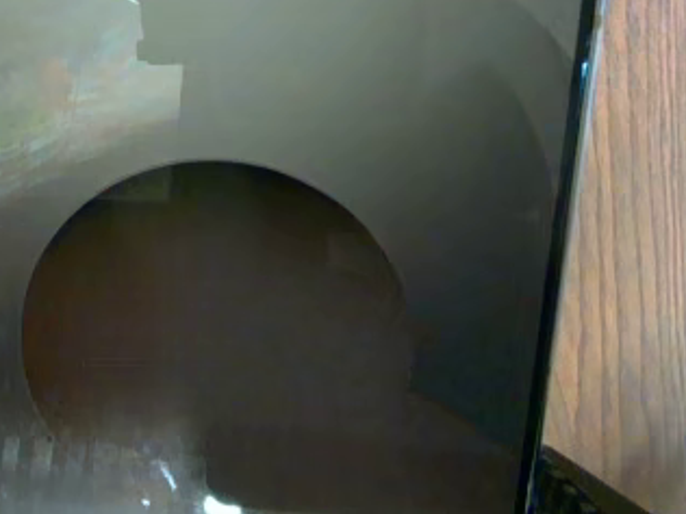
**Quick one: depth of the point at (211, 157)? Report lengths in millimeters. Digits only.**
78

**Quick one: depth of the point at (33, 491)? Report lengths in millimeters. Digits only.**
88

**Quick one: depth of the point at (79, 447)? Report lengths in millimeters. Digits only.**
87

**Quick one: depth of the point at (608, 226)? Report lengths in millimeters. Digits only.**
345

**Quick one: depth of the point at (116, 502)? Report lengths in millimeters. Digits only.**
90

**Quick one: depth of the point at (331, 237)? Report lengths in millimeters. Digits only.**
83

